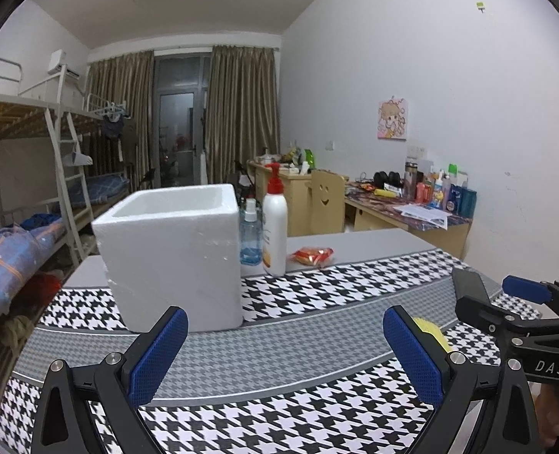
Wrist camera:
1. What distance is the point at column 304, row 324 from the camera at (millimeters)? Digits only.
306
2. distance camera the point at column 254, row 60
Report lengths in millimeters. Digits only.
3240
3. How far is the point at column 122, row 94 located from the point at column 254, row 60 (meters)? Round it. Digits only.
2.23
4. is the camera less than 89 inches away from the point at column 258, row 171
No
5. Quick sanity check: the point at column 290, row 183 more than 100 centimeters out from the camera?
Yes
